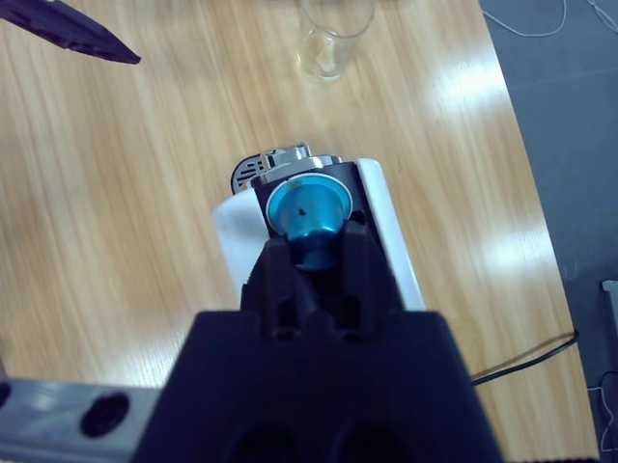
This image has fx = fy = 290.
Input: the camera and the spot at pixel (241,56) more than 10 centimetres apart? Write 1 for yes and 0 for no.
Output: 1
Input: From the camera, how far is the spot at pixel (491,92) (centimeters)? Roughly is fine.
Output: 40 centimetres
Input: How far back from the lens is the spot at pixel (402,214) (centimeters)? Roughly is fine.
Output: 37 centimetres
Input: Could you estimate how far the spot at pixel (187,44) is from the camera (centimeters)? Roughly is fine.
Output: 32 centimetres
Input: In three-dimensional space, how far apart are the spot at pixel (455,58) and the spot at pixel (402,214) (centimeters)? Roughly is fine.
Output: 23 centimetres
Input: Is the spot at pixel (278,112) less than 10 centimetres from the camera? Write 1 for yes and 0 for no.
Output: 0
